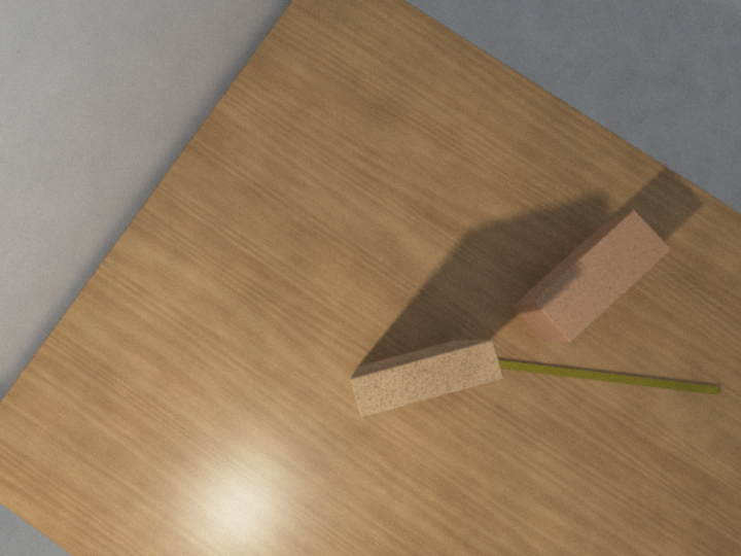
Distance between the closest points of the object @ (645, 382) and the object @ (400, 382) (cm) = 0.9 cm
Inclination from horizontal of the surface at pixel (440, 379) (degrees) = 0°
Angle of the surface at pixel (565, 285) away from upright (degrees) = 90°
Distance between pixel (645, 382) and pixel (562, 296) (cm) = 15.9 cm
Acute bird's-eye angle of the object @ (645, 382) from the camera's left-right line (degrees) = 7°
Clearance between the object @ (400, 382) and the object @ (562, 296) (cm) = 7.3 cm
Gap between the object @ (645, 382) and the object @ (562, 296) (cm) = 2.4 cm
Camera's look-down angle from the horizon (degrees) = 84°
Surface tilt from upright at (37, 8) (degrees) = 0°
